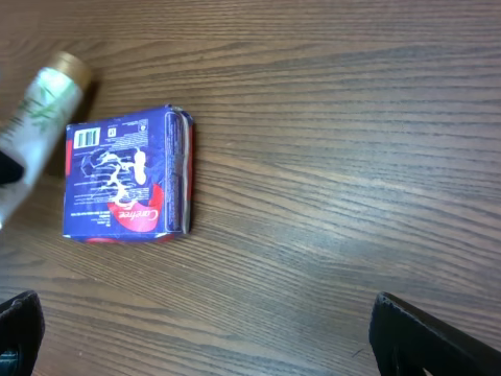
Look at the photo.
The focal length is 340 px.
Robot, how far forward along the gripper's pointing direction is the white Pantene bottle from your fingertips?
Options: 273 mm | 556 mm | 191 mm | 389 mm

273 mm

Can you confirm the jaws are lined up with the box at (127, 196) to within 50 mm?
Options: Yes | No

No

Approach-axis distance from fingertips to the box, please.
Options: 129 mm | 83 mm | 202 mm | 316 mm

202 mm

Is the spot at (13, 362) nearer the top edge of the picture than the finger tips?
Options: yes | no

no

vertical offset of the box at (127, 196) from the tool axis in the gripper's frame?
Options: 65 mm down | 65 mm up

65 mm down

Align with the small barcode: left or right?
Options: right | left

left

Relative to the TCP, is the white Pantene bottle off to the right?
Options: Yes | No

No

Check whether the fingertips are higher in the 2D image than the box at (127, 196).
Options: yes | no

no

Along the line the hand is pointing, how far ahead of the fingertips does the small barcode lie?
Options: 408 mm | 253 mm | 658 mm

253 mm

